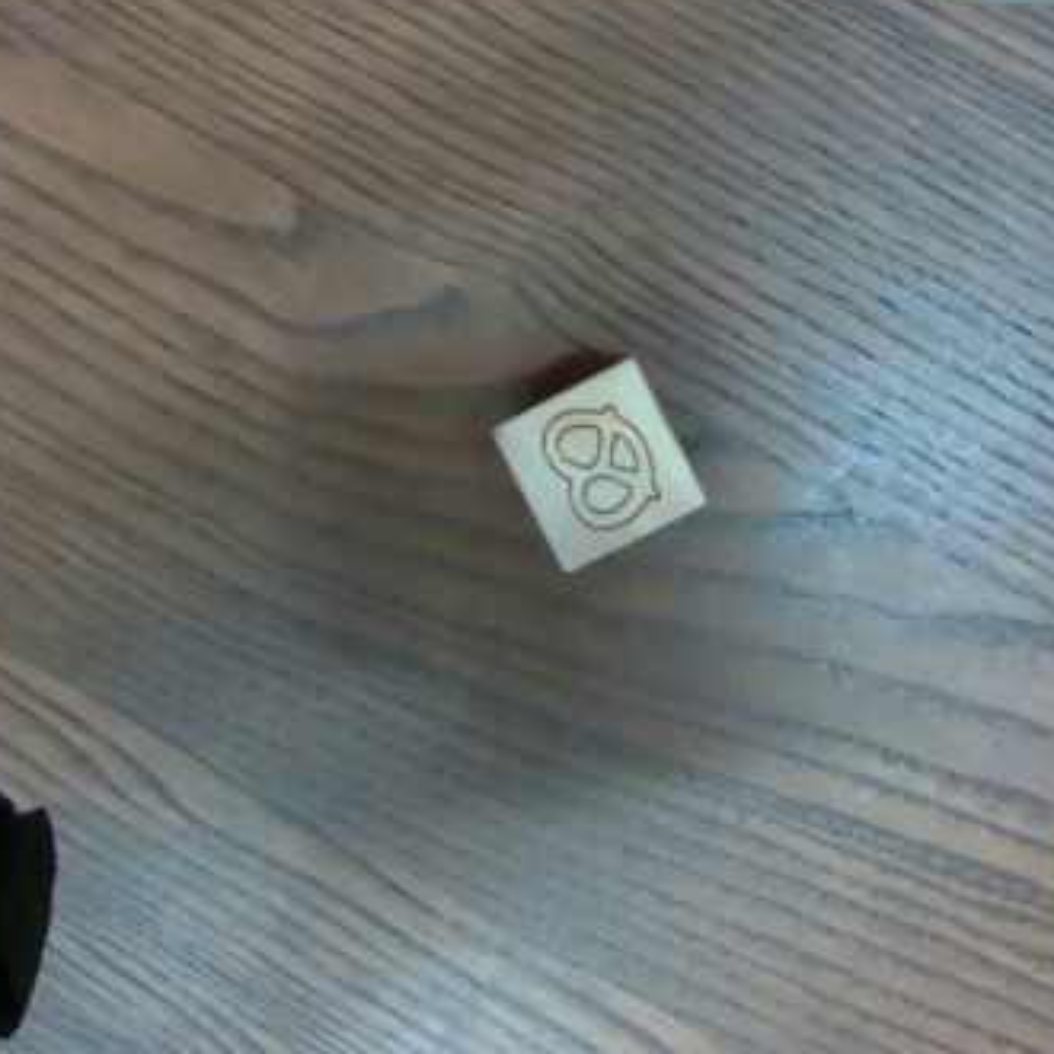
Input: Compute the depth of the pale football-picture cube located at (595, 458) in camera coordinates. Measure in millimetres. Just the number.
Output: 190
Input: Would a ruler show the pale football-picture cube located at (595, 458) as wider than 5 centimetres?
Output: No
